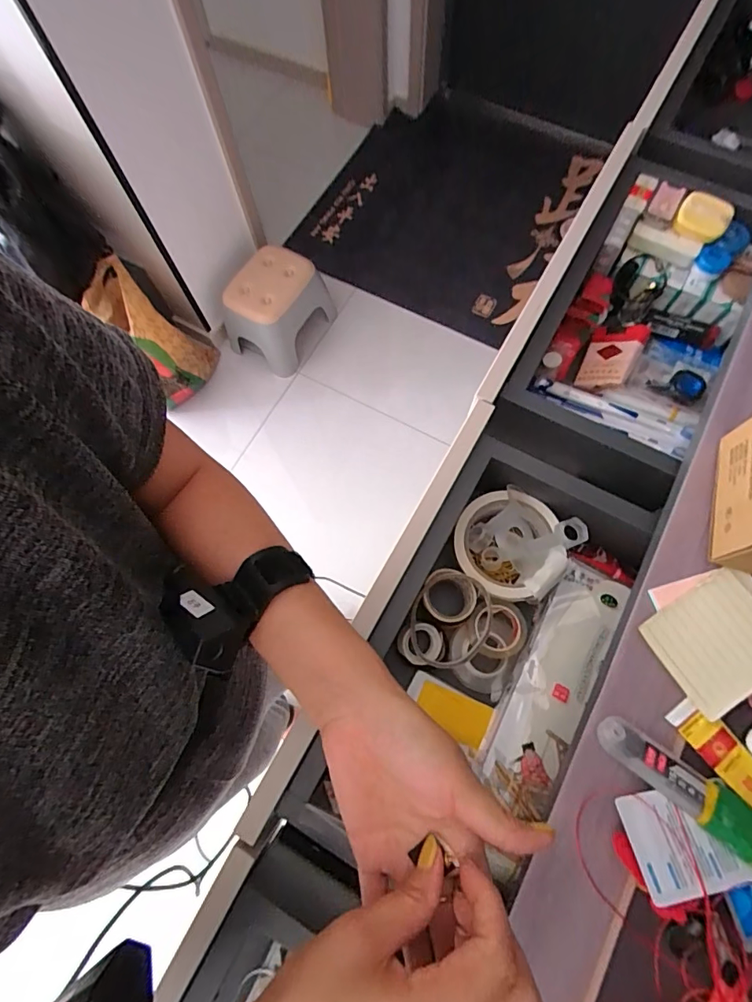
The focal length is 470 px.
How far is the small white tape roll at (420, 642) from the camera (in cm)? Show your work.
Edges: (397, 644), (444, 644)
Real size ≈ 4.5 cm
Size in pixels = 444 - 397 = 47 px
Depth = focal length · real size / size in pixels = 470 · 4.5 / 47 = 45.0 cm
